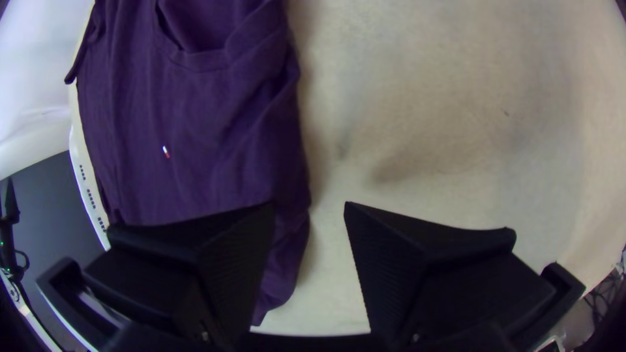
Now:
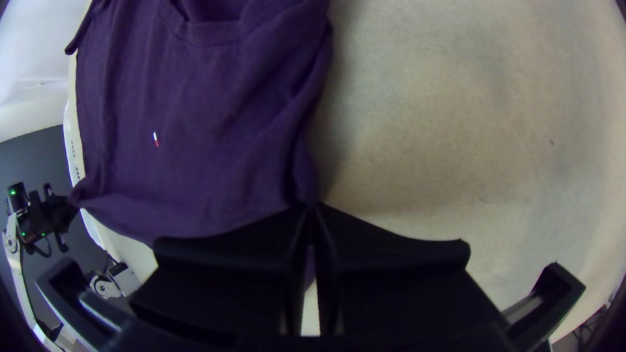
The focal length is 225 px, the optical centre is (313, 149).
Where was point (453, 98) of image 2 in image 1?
[399, 87]
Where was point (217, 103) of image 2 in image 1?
[212, 114]
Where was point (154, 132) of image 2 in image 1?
[163, 146]
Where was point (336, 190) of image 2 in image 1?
[313, 173]
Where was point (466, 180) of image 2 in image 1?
[422, 155]
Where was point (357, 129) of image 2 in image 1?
[323, 122]
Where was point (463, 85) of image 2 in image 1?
[407, 74]
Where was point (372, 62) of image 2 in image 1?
[328, 68]
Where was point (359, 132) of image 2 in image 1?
[325, 124]
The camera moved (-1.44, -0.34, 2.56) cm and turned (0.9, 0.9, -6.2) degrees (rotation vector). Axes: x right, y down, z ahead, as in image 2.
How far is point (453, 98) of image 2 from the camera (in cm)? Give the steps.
Same point in image 1: (399, 87)
Lens distortion: too large to triangulate
Depth by eye ≈ 8.0 cm
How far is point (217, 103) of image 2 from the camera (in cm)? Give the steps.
Same point in image 1: (212, 114)
Lens distortion: too large to triangulate
Depth by eye ≈ 11.1 cm
